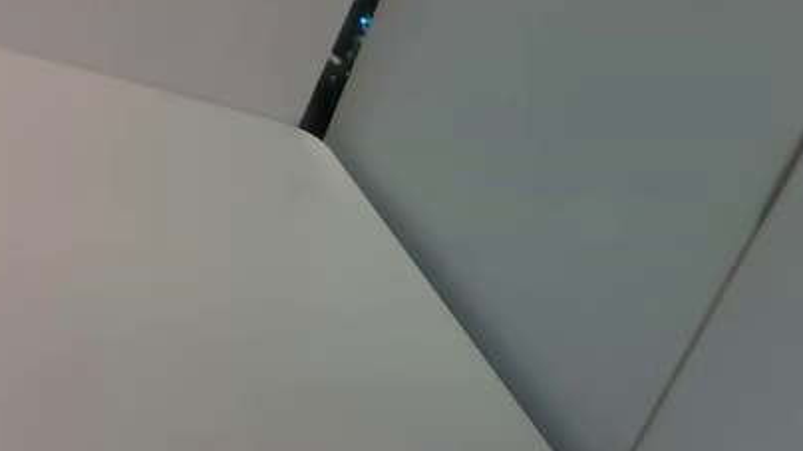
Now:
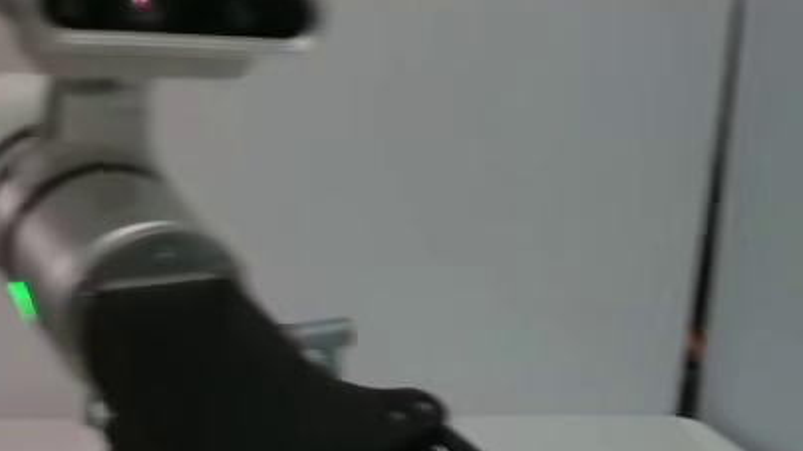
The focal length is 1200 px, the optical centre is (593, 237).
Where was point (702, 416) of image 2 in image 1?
[327, 139]
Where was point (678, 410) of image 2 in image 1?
[307, 123]
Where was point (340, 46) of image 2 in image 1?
out of view
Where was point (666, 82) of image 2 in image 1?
out of view
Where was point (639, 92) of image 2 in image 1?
out of view
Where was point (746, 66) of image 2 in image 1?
out of view
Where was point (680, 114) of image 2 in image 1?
out of view
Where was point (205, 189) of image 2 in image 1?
out of view
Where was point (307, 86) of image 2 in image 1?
out of view
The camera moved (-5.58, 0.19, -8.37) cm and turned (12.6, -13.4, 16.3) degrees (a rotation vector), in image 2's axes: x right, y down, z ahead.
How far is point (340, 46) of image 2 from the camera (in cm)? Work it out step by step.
In image 1: out of view, so can't triangulate
Depth by eye ~ 77.4 cm
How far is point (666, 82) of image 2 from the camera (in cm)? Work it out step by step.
In image 1: out of view, so can't triangulate
Depth by eye ~ 87.2 cm
